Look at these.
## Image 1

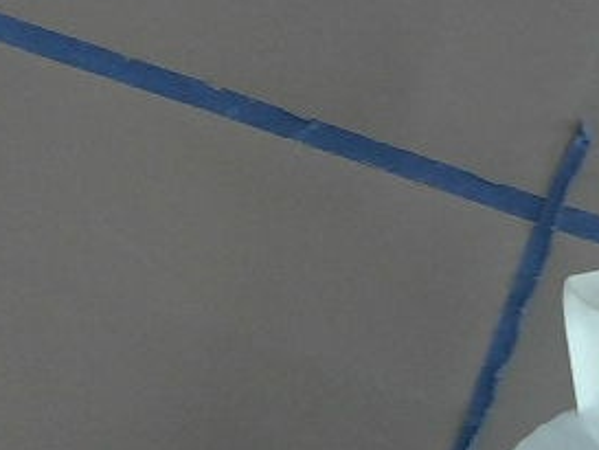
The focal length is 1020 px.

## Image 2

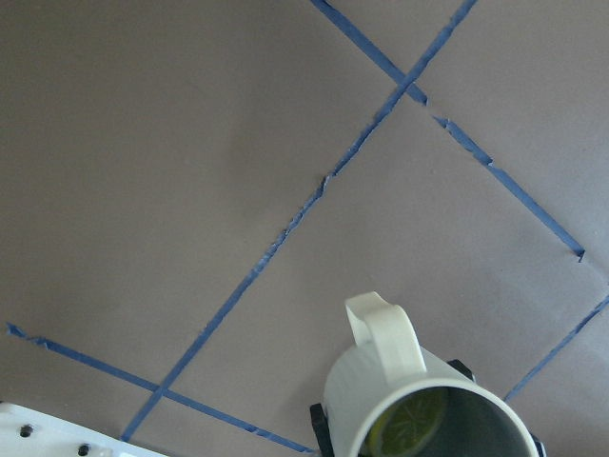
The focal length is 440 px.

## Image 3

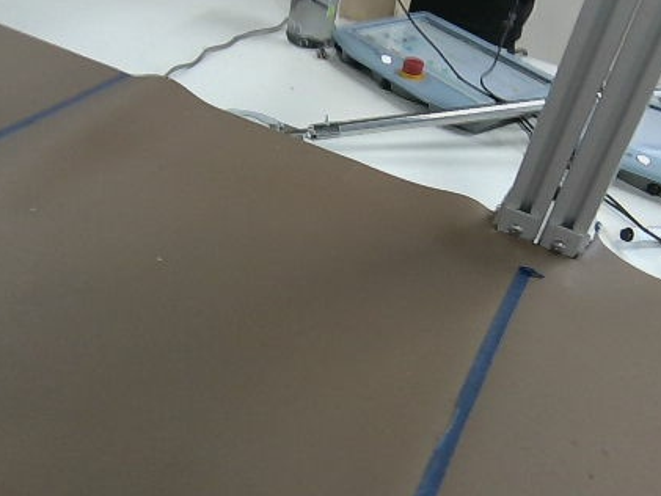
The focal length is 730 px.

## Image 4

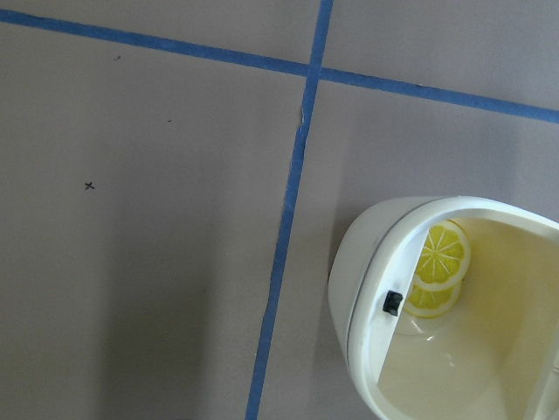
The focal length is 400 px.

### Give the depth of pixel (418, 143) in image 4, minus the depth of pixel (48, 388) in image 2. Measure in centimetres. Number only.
-10.2

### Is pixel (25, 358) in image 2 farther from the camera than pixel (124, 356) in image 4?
yes

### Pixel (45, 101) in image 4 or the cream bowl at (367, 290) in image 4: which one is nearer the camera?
cream bowl at (367, 290) in image 4

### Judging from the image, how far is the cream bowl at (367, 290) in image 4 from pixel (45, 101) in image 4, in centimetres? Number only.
29.9

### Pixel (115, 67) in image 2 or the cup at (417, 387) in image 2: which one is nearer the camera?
cup at (417, 387) in image 2

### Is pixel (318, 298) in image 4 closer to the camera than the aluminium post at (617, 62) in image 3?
yes

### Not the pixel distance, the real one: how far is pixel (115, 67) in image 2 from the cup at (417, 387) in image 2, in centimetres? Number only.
31.5

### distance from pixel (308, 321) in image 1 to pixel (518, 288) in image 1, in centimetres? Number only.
7.8

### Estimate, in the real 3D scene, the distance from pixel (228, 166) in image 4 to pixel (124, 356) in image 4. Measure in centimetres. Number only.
18.7

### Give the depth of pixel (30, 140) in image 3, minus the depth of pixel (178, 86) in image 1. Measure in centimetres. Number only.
18.6

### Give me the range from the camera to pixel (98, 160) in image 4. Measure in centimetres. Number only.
33.9

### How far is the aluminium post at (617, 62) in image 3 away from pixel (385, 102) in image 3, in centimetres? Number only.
52.3

